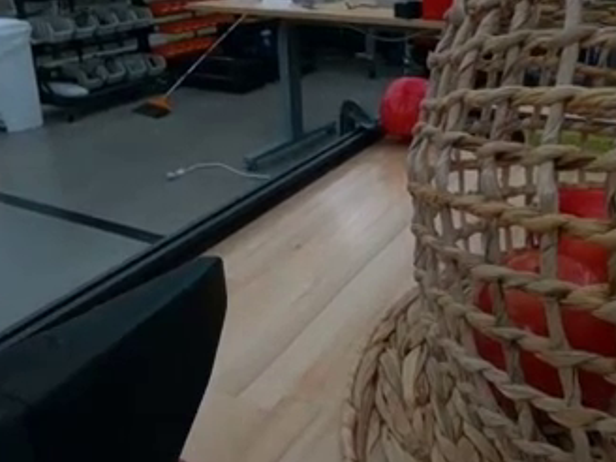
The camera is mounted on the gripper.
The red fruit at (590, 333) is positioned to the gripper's right.
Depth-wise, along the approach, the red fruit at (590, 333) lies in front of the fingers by 2.2 inches.
